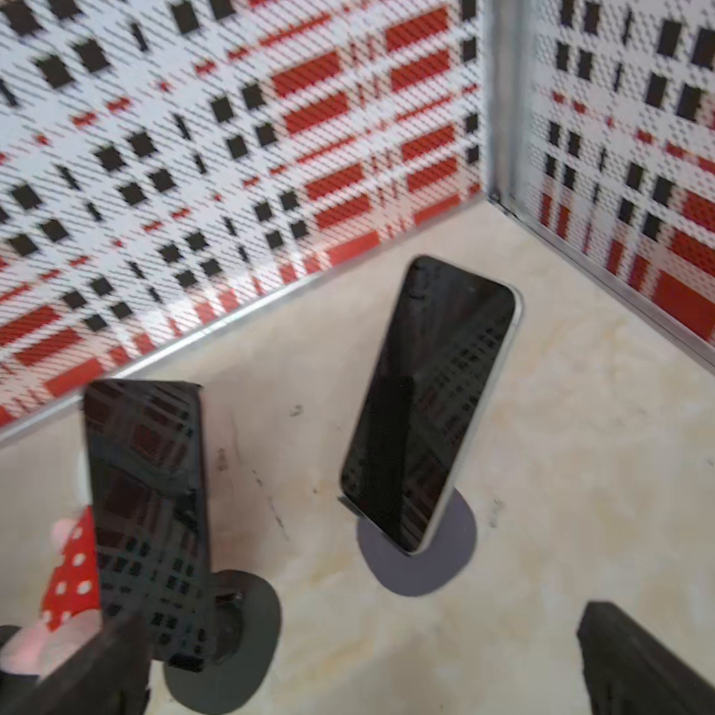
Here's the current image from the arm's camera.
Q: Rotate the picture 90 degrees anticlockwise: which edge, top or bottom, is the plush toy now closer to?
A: Bottom.
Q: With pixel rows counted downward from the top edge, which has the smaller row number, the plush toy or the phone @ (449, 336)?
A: The phone.
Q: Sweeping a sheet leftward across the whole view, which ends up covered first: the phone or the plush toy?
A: The phone.
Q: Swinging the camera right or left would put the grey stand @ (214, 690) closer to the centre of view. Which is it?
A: Left.
